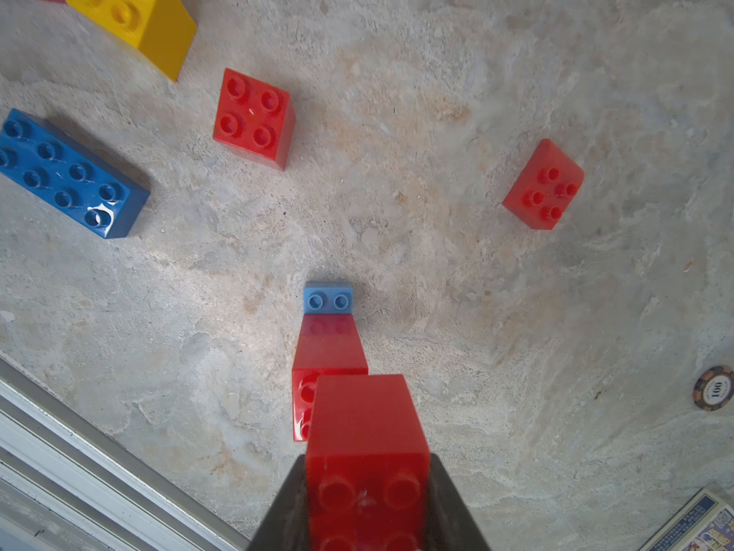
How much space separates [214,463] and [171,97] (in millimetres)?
235

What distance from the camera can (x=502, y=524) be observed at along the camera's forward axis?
27.4cm

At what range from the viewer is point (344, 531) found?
0.245 ft

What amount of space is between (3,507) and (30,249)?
17.8 cm

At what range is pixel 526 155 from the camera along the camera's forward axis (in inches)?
8.67

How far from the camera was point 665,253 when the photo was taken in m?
0.249

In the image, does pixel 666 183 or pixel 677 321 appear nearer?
pixel 666 183

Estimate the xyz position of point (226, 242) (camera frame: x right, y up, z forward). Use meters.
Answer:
(-0.092, 0.020, 0.204)

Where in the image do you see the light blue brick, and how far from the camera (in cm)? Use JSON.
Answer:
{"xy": [328, 295], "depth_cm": 20.1}

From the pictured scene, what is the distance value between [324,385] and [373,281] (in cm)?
12.1

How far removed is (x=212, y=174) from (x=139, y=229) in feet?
0.187

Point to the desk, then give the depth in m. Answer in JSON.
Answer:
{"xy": [486, 295], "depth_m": 0.234}

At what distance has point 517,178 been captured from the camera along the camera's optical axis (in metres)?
0.222

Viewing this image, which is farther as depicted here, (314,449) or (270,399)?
(270,399)

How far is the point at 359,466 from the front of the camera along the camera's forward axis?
0.244ft

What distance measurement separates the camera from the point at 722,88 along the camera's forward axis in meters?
0.232

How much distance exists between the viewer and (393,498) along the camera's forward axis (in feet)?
0.244

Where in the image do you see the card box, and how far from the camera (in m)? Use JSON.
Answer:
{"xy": [696, 530], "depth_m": 0.284}

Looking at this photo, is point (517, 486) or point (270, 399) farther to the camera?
point (517, 486)

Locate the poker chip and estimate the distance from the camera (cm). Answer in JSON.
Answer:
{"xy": [714, 387], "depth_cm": 27.6}

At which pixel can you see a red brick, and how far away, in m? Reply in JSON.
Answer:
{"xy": [367, 429], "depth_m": 0.084}

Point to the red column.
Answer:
[329,353]

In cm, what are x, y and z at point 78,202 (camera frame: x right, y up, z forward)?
(-16.0, 3.8, 17.2)
